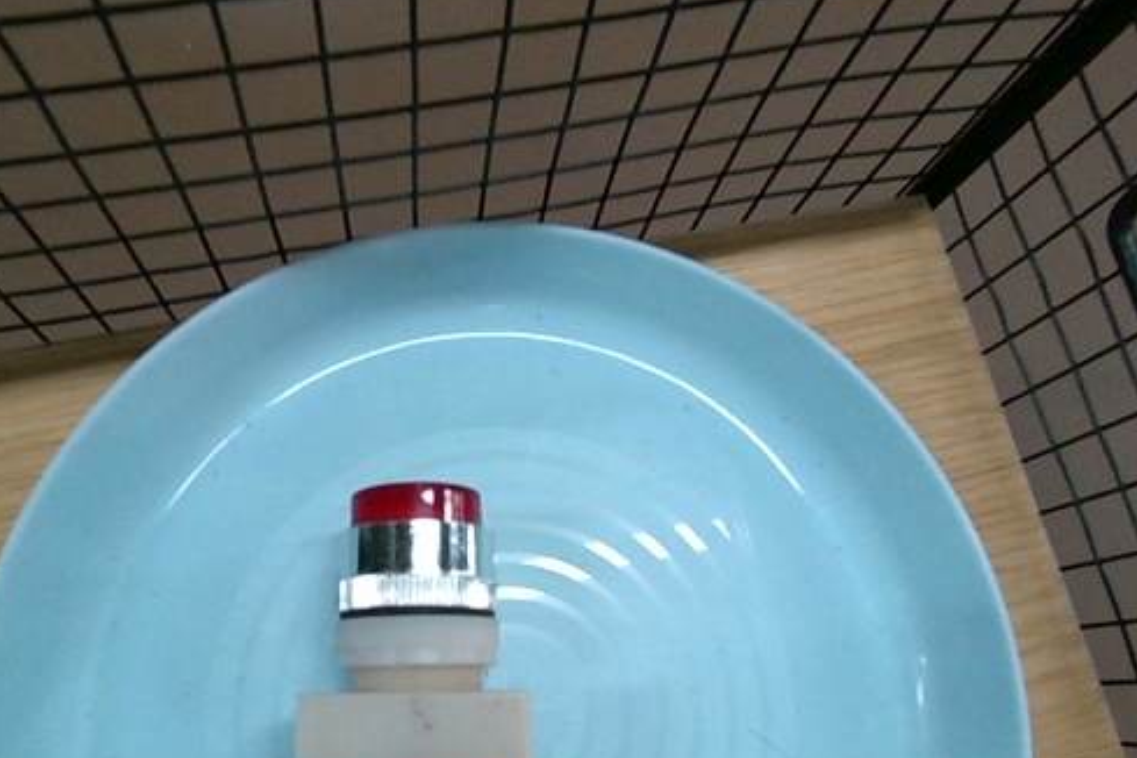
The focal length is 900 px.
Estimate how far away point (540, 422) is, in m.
0.194
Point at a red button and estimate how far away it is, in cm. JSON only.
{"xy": [394, 501], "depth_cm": 15.6}
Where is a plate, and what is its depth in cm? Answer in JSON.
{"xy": [756, 635], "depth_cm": 18.7}
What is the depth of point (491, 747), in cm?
14.7
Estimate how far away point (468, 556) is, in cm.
15.7
